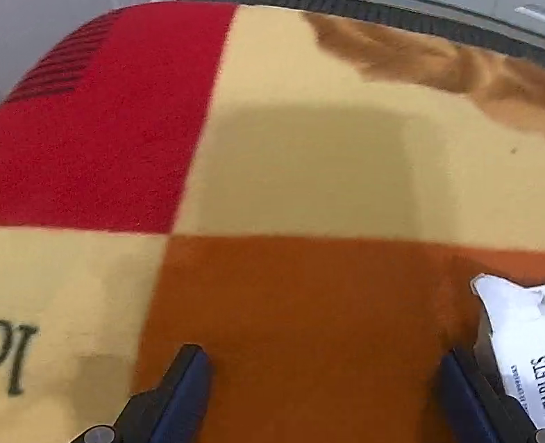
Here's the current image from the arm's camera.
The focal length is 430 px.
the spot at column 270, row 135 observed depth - 0.17 m
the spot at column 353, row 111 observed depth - 0.17 m
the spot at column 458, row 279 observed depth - 0.13 m
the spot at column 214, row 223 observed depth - 0.15 m
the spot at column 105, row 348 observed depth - 0.12 m
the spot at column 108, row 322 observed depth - 0.13 m
